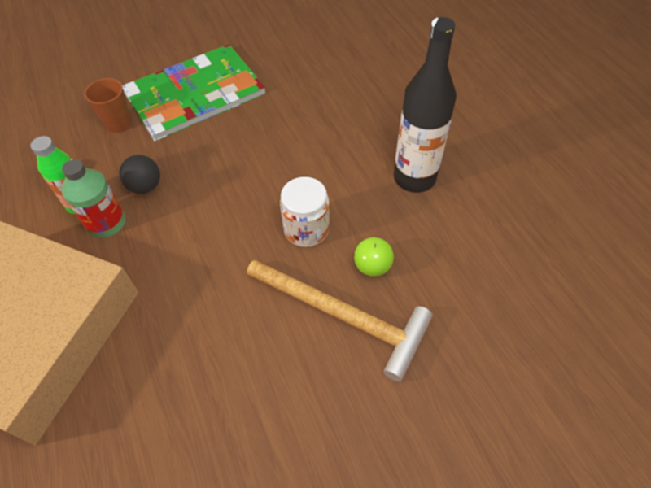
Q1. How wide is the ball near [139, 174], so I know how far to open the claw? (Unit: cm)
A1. 6.3

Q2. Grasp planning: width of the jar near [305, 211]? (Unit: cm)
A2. 7.0

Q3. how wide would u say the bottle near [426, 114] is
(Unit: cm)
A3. 7.3

